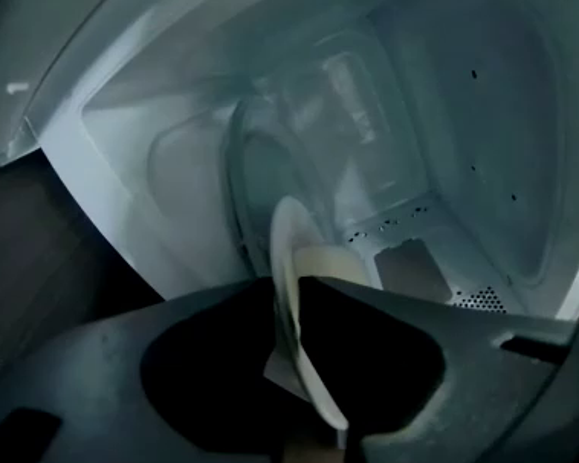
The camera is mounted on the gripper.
Which is closer: pixel 226,260, pixel 399,142?
(A) pixel 226,260
(B) pixel 399,142
(A)
Let me know the depth of pixel 434,83.
(A) 8.4 centimetres
(B) 18.1 centimetres
(B)
Report the depth value at pixel 410,197.
(A) 35.1 centimetres
(B) 55.9 centimetres
(A)
does pixel 213,226 sit further than 6 centimetres away from the lens
(A) No
(B) Yes
(B)
Pixel 203,225 farther than pixel 95,202 by?
(A) 3.5 centimetres
(B) 1.9 centimetres
(A)
Tell me the distance between pixel 434,83 and pixel 399,142.
(A) 12.3 centimetres
(B) 6.6 centimetres
(C) 3.6 centimetres
(A)
distance from pixel 203,225 to pixel 213,226?
0.7 centimetres
